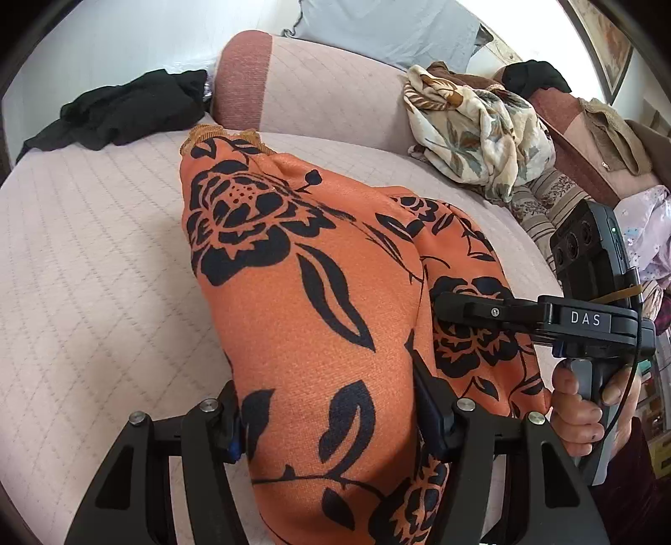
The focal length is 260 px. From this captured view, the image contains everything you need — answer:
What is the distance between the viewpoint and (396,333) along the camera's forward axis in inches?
3.06

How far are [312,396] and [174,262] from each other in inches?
7.99

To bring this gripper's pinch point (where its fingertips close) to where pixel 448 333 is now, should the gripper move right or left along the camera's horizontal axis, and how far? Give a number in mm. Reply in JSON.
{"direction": "right", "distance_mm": 70}

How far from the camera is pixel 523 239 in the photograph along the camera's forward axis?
51.6 cm

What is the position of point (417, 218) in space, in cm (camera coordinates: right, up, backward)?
(6.0, 5.0, -17.3)

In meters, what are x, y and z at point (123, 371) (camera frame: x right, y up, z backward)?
(-0.151, -0.060, -0.132)

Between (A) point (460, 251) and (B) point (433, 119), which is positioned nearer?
(A) point (460, 251)

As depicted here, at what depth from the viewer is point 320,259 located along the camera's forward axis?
7.9 centimetres

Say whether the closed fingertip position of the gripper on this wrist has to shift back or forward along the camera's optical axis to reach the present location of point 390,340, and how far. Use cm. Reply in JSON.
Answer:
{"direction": "back", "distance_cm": 5.6}

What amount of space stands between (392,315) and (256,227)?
0.053m

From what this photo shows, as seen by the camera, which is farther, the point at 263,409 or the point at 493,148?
the point at 493,148

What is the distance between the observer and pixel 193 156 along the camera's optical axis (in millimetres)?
108

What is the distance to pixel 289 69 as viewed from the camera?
364 millimetres

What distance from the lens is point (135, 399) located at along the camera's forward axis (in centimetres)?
12.5

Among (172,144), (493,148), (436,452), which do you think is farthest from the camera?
(493,148)

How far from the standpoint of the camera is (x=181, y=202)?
0.243 metres

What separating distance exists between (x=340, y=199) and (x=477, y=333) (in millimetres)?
118

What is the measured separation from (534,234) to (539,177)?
25.6 cm

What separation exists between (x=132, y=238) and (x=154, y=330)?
10.8cm

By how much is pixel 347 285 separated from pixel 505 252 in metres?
0.499

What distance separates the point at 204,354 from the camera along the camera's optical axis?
16.7 centimetres

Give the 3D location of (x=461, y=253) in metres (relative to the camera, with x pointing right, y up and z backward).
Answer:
(0.090, 0.024, -0.164)

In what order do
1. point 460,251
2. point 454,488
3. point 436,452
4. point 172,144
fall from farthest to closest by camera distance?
point 172,144 → point 460,251 → point 436,452 → point 454,488

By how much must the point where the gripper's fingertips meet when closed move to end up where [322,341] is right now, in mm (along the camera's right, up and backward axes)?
(-3, 21, 64)

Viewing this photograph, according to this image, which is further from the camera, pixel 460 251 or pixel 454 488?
pixel 460 251

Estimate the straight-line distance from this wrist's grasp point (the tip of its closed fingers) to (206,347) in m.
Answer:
0.102

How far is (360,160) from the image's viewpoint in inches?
17.45
